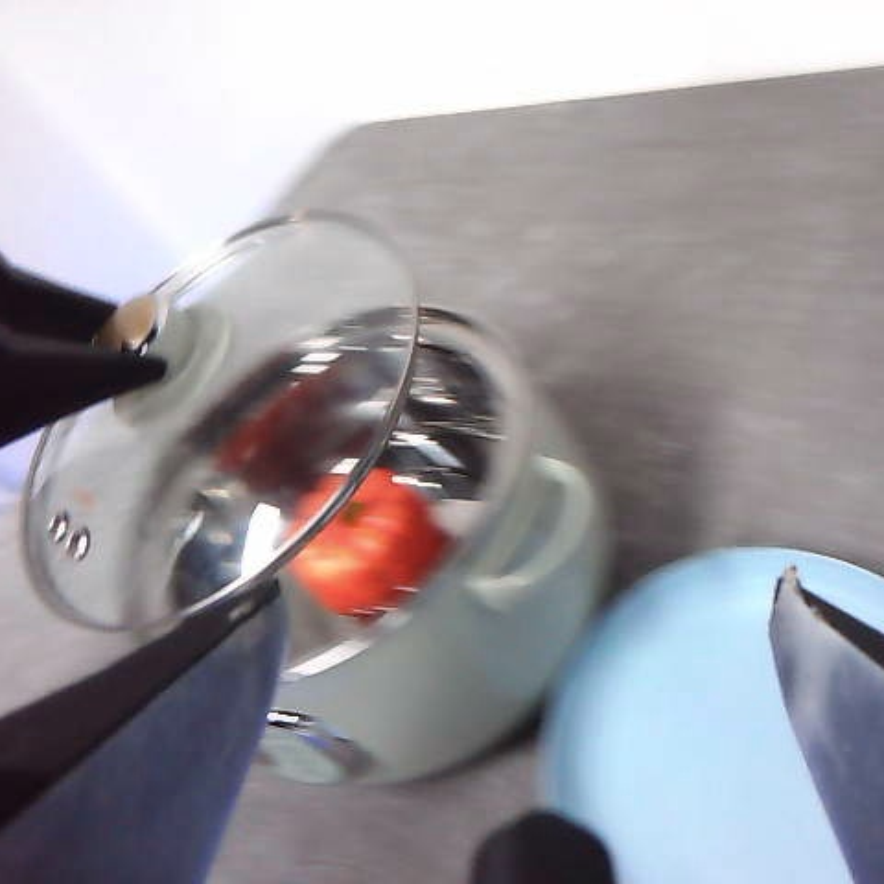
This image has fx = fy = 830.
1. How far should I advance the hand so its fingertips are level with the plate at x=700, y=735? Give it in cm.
20.5 centimetres.
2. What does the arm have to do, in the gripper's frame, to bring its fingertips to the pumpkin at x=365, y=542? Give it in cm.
8.5 centimetres to the left, 13.3 centimetres down, 26.5 centimetres forward.
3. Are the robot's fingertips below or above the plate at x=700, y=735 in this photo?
Above.
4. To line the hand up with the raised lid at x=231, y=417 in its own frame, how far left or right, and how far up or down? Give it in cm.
16.5 centimetres to the left, 8.3 centimetres down.
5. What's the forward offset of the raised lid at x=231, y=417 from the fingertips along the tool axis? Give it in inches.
12.6 inches.
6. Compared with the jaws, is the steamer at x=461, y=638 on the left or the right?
Left.
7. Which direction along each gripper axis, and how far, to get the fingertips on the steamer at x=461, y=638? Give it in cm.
3.0 centimetres to the left, 14.4 centimetres down, 19.8 centimetres forward.
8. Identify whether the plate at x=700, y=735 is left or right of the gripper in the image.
Right.
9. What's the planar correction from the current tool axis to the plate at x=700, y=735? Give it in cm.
8.2 centimetres to the right, 20.5 centimetres down.
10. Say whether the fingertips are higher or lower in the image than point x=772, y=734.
Higher.
